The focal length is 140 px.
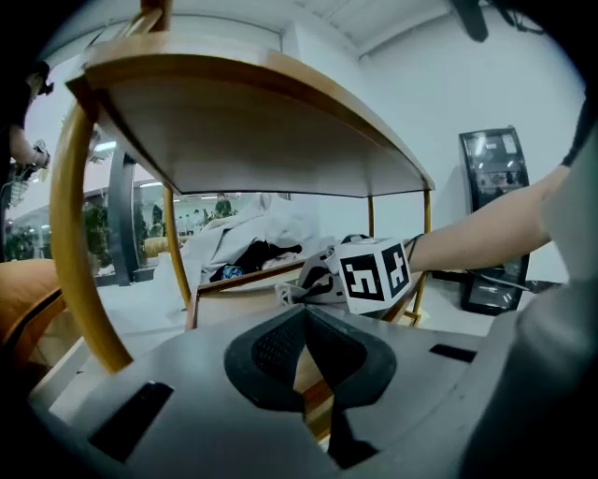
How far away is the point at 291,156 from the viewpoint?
0.474 feet

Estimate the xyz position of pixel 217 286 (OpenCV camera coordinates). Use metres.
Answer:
(-0.189, 0.110, 0.280)

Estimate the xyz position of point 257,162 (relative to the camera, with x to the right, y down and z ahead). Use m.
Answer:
(-0.052, -0.089, 0.151)

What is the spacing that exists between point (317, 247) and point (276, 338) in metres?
0.620

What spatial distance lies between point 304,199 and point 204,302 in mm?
622

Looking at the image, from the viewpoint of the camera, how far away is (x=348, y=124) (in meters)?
0.081

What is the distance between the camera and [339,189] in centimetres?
37.8

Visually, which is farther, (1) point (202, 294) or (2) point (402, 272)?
(1) point (202, 294)

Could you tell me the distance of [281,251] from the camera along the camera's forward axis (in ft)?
1.814

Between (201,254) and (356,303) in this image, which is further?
(201,254)

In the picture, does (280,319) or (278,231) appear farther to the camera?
(278,231)

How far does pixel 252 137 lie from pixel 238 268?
44.1 centimetres

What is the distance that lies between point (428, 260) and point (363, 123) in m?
0.196

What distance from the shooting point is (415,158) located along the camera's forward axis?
15.7 cm

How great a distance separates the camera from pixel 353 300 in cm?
15.8

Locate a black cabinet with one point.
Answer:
(495,172)

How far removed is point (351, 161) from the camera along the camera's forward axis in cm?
16.0

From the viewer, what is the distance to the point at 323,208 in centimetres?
65.5
